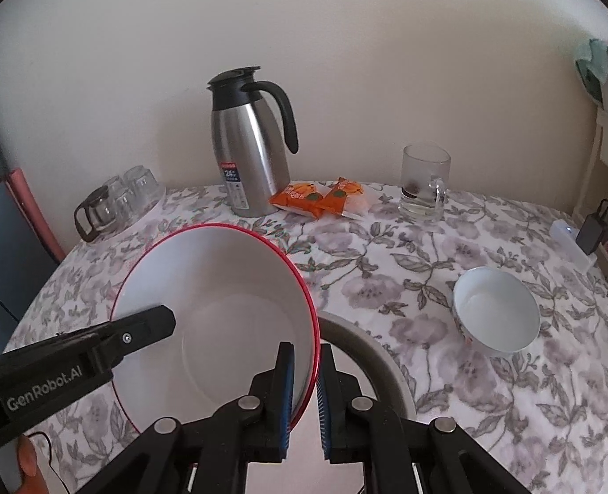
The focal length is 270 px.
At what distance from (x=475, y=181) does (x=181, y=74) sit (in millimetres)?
709

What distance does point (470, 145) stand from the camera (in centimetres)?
46.1

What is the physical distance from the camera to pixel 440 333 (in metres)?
0.28

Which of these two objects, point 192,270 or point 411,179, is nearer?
point 192,270

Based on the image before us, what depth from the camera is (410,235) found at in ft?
1.32

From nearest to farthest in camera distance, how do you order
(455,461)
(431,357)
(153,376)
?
(455,461), (153,376), (431,357)

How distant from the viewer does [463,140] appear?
46.0cm

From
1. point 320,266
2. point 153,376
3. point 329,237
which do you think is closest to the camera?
point 153,376

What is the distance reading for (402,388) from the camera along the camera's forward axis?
0.18 m

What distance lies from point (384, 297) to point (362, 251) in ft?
0.30

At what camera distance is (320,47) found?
42.2 centimetres

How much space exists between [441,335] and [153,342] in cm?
28.9

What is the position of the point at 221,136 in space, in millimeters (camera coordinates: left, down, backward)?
(140, -196, -432)

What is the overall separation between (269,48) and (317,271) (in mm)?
453

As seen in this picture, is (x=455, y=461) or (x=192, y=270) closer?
(x=455, y=461)

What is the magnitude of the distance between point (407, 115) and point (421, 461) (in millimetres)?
555

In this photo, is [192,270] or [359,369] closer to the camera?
[192,270]

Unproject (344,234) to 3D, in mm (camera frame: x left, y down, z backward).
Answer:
(-63, -20, -422)

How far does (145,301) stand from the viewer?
136 millimetres

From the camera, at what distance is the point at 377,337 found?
0.943 ft

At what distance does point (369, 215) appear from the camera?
45.7cm

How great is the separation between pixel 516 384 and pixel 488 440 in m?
0.08

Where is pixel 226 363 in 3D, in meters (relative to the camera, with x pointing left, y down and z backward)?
(0.044, 0.066, -0.140)
